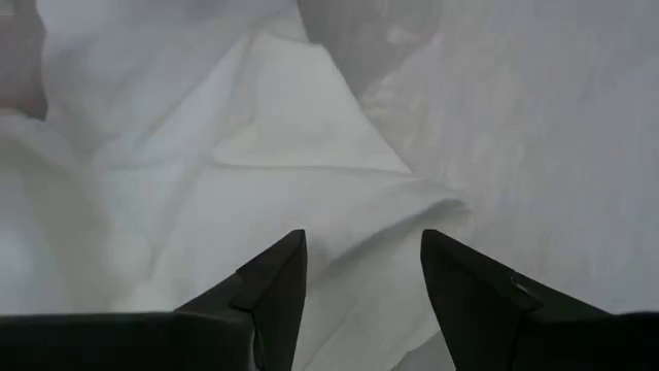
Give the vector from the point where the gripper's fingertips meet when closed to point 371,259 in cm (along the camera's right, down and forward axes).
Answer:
(0.8, 1.3, 4.2)

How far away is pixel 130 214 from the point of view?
17.4 centimetres

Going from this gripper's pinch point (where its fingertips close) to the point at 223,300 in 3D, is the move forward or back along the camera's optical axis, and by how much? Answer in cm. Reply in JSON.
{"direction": "back", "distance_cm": 4.7}

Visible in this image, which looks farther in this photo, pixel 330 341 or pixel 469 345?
pixel 330 341

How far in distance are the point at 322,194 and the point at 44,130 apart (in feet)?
0.54

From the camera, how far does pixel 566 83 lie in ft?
0.56

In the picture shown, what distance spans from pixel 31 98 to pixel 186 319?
24.1 cm

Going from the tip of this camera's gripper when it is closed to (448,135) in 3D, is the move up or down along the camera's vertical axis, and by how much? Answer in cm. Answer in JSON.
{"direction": "up", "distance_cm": 4.6}

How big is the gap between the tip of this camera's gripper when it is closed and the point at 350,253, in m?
0.04

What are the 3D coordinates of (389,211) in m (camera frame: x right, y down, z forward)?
(0.026, 0.010, 0.151)

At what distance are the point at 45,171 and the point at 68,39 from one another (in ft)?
0.27

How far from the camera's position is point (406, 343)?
0.14 metres

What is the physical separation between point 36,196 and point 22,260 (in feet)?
0.11

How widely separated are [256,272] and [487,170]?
5.15 inches

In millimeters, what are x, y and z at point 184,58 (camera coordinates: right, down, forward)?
(-87, -77, 196)

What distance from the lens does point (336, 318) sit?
0.15m

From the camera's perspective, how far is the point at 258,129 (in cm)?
17.5

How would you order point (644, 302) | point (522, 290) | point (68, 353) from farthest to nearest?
point (644, 302) → point (522, 290) → point (68, 353)

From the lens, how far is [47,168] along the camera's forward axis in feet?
0.59

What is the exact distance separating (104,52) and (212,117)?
85 millimetres

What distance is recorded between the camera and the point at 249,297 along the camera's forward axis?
64mm

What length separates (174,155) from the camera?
6.99 inches

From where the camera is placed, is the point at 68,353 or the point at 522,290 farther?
the point at 522,290

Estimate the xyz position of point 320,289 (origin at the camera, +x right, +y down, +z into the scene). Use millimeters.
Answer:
(-5, 45, 149)

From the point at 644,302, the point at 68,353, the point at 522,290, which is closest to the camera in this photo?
the point at 68,353

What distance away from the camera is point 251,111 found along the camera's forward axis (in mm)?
177
